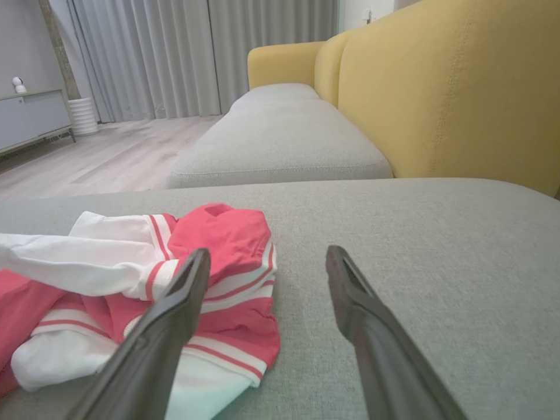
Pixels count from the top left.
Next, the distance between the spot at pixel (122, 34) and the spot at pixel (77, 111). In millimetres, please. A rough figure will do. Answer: I'd say 1144 mm.
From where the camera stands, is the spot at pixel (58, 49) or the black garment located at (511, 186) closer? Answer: I don't see the black garment anywhere in the frame.
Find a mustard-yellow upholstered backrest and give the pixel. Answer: (474, 88)
